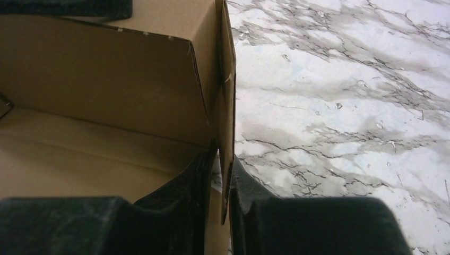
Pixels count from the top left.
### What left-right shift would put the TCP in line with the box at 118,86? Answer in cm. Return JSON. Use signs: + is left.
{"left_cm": 5.7}

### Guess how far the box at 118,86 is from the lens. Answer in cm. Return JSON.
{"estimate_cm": 13.1}

